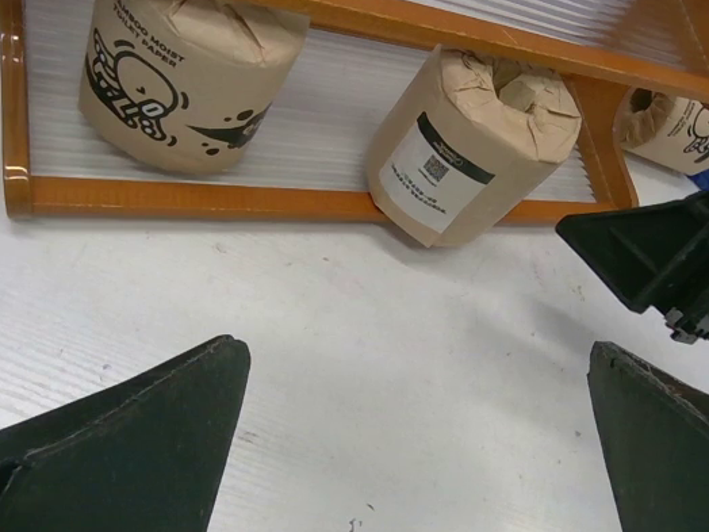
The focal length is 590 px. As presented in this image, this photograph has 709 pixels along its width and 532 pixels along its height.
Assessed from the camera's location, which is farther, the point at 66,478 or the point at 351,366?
the point at 351,366

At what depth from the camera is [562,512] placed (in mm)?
409

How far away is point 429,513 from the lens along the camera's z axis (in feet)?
1.223

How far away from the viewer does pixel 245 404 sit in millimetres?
358

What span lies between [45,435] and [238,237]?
31.4cm

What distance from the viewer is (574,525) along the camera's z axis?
408 mm

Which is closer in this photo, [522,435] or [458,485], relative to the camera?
[458,485]

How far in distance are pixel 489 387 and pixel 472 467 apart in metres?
0.061

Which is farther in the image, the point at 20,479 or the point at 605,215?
the point at 605,215

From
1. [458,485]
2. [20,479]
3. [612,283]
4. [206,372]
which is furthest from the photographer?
[458,485]

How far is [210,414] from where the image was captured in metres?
0.131

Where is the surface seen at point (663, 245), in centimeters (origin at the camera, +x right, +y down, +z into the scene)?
(16.9, -1.1, 30.0)

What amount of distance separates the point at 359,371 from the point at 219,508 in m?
0.118

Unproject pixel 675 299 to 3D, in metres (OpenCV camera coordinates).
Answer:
(0.179, 0.019, 0.305)

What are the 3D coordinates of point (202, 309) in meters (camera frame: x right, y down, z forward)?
(-0.091, 0.027, 0.372)

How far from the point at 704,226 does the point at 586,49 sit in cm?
15.3

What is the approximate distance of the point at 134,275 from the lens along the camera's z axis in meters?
0.365

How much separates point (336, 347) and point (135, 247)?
13.7 centimetres

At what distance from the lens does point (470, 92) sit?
33.5cm

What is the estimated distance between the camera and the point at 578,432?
0.442m

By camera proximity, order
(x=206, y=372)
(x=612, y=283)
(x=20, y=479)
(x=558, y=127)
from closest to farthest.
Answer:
(x=20, y=479)
(x=206, y=372)
(x=612, y=283)
(x=558, y=127)

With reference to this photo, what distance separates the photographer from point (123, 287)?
0.360 m

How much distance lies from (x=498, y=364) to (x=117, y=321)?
0.263 metres
